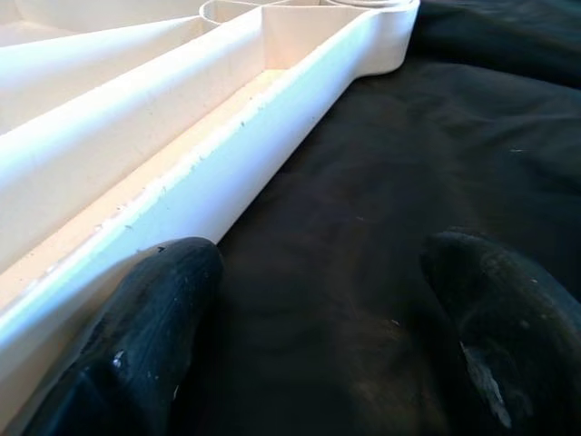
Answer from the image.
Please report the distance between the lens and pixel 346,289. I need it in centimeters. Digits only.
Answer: 11.2
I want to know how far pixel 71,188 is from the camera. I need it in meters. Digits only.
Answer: 0.122
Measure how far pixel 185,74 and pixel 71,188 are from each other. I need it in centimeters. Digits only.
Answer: 7.6
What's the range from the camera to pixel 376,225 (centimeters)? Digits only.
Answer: 13.4
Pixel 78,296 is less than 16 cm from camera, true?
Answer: Yes
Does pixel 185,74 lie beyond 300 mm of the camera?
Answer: No
